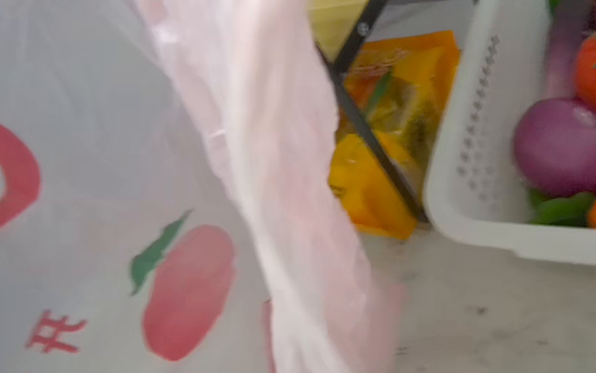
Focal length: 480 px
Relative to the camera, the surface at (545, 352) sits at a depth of 281 mm.
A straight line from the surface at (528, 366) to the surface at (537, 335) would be 20 mm long.
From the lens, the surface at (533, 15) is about 381 mm away.
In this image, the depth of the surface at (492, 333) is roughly 308 mm.
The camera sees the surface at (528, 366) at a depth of 283 mm.
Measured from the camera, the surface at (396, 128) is 368 mm away.
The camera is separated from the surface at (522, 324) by 299 mm.
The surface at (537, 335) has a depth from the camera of 289 mm.
